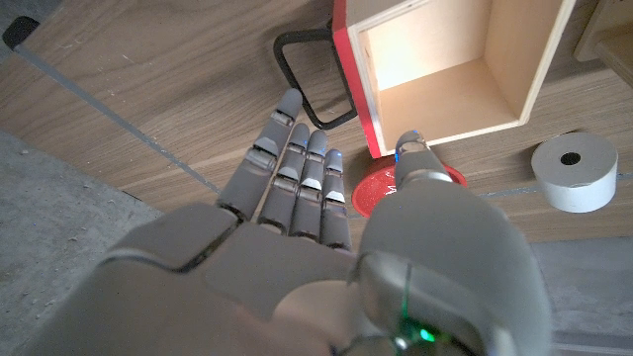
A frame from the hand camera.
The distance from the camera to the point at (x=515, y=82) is 16.8 cm.
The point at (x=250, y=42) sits 22.5 cm from the camera.
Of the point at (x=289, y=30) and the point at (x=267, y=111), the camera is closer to the point at (x=289, y=30).
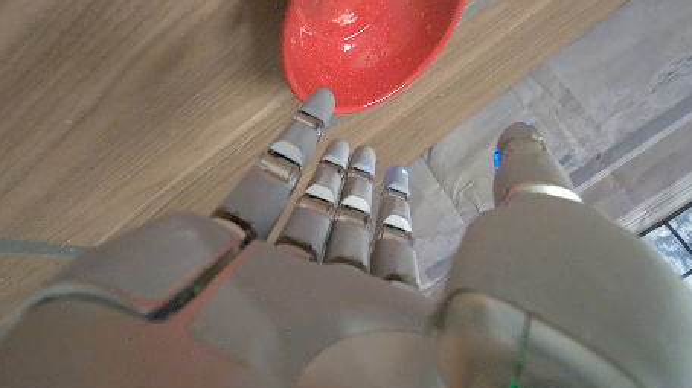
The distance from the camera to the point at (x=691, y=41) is 49.8 cm.
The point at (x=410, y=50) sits 31.6 cm from the camera.
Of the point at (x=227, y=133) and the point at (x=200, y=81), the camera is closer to the point at (x=200, y=81).
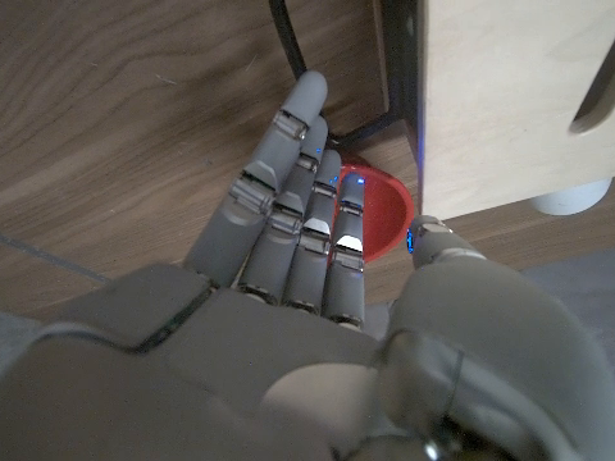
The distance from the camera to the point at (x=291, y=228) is 11.5 cm.
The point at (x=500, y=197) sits 17.1 cm from the camera.
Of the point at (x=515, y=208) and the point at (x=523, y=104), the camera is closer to the point at (x=523, y=104).
